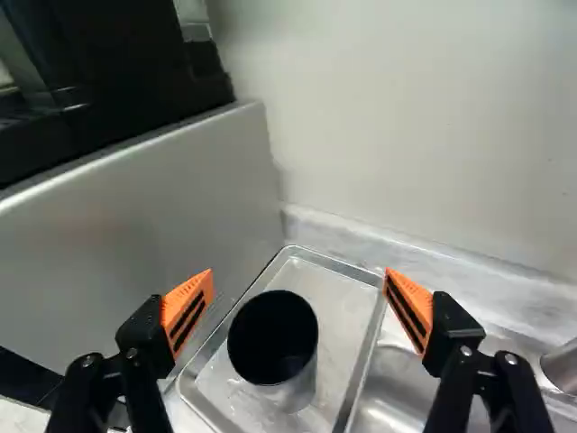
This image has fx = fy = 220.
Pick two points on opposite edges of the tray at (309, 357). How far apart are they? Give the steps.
Physical size ≈ 23.9 cm
Opposite edges: (219, 325), (363, 376)
Apparent size = sqrt((363 - 219)^2 + (376 - 325)^2) = 153 px
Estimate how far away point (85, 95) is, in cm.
17.0
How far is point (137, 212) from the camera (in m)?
0.201
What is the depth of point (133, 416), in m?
0.080
